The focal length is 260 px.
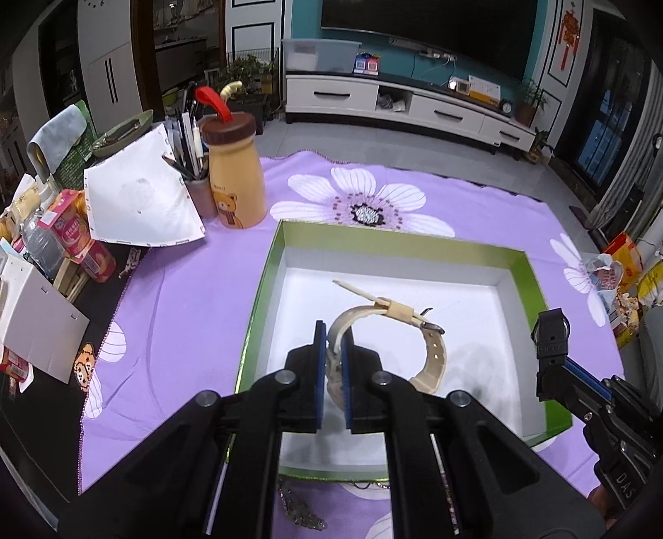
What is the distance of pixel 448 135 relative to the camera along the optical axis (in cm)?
160.7

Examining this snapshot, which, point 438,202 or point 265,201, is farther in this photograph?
point 438,202

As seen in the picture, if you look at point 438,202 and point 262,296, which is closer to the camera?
point 262,296

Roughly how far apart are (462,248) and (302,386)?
0.23 metres

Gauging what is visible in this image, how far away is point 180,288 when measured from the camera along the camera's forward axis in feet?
0.84

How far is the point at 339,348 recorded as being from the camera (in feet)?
0.36

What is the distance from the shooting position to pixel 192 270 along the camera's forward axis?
0.893ft

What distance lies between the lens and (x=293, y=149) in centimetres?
134.5

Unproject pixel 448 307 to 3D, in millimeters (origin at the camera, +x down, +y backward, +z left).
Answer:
(51, -266, -133)

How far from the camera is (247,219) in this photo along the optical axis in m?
0.31

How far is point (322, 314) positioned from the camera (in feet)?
0.83

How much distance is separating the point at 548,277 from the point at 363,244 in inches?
13.32

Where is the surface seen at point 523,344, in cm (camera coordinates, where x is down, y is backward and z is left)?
(9.0, -21.2, -21.3)

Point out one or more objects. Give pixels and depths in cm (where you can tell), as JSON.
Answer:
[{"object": "cream watch", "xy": [430, 356]}, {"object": "purple flowered cloth", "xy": [199, 323], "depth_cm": 23.4}, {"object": "green-walled box", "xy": [397, 243], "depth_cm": 24.2}, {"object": "black watch", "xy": [550, 335]}, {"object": "metal chain", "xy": [298, 510]}, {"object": "bear bottle", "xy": [235, 174], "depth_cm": 26.5}]

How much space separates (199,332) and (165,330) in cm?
4.3

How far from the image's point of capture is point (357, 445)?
0.17 metres

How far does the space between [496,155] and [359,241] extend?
2.17m

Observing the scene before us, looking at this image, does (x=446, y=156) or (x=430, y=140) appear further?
(x=430, y=140)
